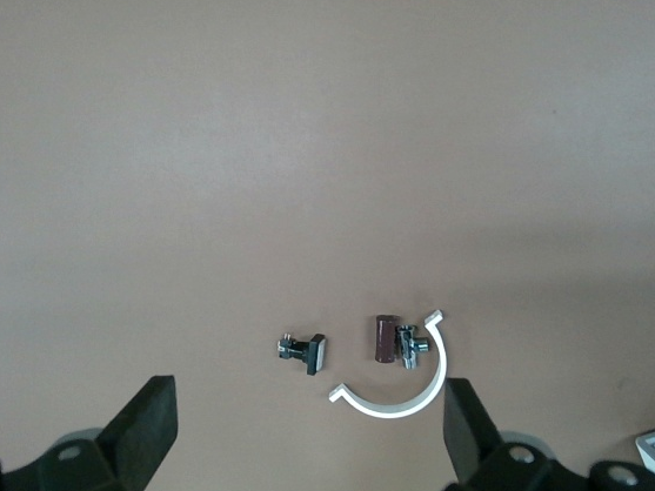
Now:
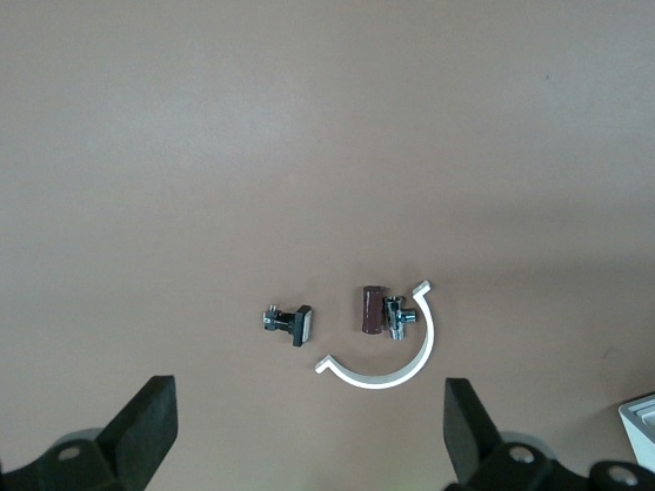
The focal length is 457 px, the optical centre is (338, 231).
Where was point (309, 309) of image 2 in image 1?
[323, 338]
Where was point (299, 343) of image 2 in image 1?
[313, 372]
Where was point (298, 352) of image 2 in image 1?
[312, 381]
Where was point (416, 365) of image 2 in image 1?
[429, 394]
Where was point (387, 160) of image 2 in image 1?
[399, 192]
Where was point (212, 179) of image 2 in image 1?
[229, 210]
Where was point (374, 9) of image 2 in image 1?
[385, 49]
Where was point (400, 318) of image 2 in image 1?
[413, 347]
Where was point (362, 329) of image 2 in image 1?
[375, 358]
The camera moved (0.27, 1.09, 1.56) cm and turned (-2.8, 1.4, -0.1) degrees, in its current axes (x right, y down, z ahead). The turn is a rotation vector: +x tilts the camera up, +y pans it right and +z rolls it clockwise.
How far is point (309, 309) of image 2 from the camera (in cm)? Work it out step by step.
Match in image 1: (323, 338)
Lens distortion: small
Without the rotation = (323, 338) rotated by (2.8, -1.4, 0.1) degrees = (312, 315)
Parallax in y = 315 − 309 = 6 px, too small to triangulate
Depth by eye ≈ 63.8 cm
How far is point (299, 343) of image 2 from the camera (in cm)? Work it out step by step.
Match in image 1: (313, 372)
Lens distortion: small
Without the rotation = (313, 372) rotated by (2.8, -1.4, 0.1) degrees = (302, 348)
Parallax in y = 348 − 343 = 5 px, too small to triangulate
Depth by eye ≈ 62.2 cm
